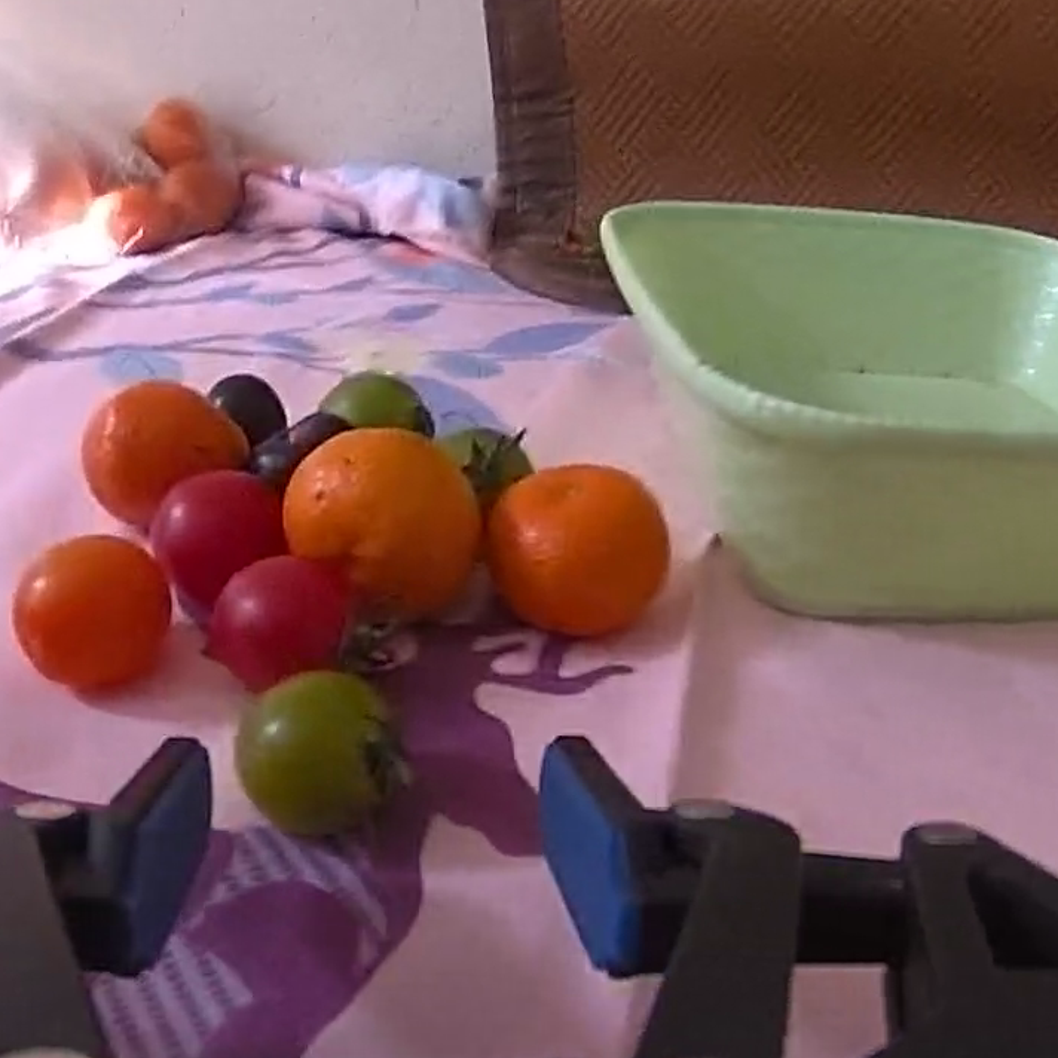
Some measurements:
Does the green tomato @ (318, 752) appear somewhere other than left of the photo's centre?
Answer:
No.
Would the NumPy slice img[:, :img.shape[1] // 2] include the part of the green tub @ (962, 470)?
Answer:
No.
